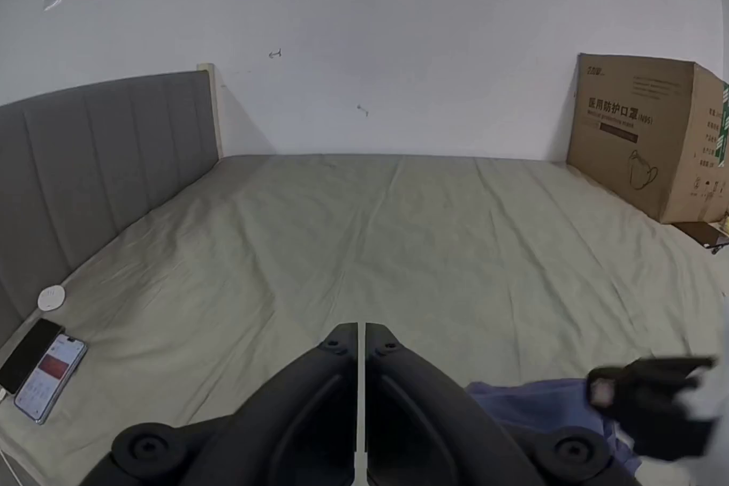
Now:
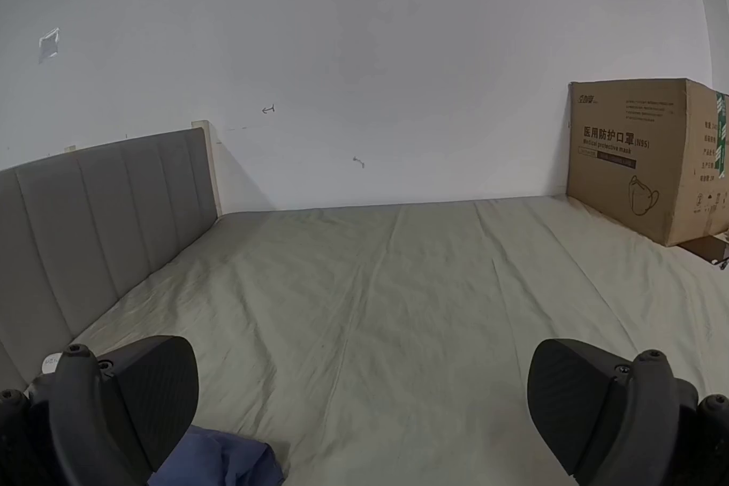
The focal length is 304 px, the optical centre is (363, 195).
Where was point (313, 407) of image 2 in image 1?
[308, 334]
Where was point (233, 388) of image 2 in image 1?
[229, 314]
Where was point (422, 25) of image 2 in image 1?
out of view
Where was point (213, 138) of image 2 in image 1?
[217, 81]
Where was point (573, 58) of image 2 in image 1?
[585, 29]
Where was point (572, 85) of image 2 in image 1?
[581, 56]
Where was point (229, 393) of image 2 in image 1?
[225, 319]
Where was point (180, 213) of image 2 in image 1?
[182, 152]
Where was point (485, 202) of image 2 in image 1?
[486, 160]
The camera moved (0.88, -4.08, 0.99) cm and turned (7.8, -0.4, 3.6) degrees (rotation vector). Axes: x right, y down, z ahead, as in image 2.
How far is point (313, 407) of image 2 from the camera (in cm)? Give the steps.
Same point in image 1: (308, 334)
Lens distortion: too large to triangulate
Depth by eye ≈ 32.5 cm
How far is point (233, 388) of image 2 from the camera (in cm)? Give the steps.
Same point in image 1: (229, 314)
Lens distortion: too large to triangulate
Depth by eye ≈ 34.7 cm
